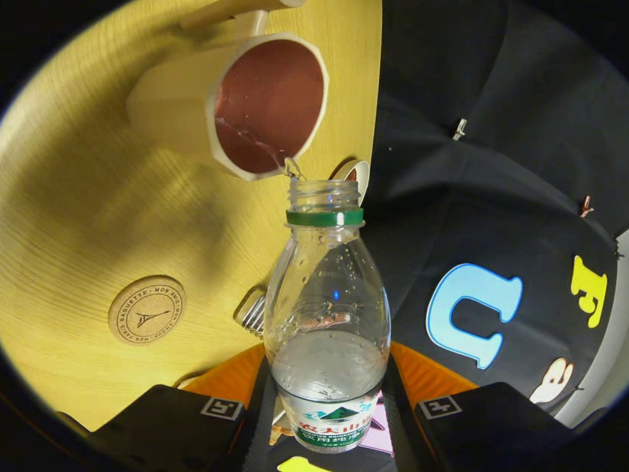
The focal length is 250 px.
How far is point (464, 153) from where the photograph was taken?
0.79 meters

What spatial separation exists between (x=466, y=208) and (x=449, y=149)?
0.30 metres

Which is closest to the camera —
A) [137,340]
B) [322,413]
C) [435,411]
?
[435,411]

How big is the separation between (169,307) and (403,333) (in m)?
0.52

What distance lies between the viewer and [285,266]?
103mm

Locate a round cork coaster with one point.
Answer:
(147, 310)

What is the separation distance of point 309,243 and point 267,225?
0.952 ft

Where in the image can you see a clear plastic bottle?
(327, 315)

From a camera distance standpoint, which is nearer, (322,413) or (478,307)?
(322,413)

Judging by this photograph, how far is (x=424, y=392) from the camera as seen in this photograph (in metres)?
0.07

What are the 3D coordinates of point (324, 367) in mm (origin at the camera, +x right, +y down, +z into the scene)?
(3, 64, 92)

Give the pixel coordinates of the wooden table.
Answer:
[64, 210]

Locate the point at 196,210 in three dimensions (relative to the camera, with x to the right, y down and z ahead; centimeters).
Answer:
(-12.2, -3.1, 23.3)

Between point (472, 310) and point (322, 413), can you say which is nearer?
point (322, 413)

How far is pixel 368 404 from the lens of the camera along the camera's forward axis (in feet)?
0.32

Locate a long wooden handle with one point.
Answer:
(244, 3)

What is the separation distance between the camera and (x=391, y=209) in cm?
74.2

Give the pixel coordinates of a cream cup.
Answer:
(237,101)

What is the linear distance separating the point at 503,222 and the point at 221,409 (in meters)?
0.91

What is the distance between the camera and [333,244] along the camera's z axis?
0.318ft

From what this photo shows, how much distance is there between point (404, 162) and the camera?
0.85m

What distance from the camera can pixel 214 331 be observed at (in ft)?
1.15
